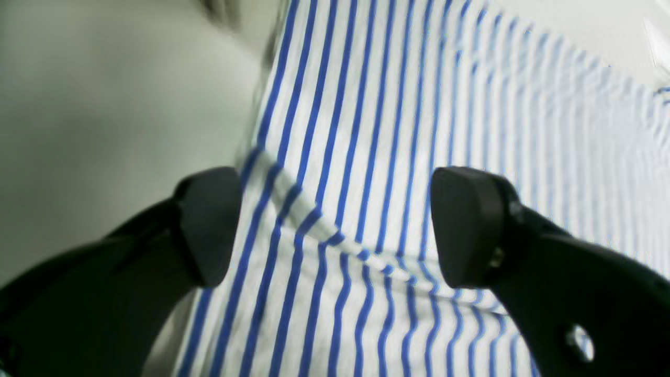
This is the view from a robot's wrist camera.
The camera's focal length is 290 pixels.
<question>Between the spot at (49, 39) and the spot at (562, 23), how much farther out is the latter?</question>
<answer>131 mm.</answer>
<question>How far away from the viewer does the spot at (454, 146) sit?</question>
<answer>244 mm.</answer>
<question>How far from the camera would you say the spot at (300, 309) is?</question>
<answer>185 mm.</answer>
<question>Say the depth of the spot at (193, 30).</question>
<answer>210 mm.</answer>
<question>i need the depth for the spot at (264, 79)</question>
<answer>213 mm.</answer>
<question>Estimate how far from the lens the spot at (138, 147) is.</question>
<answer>183 mm.</answer>
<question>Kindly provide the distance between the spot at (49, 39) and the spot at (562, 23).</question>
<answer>474 mm.</answer>
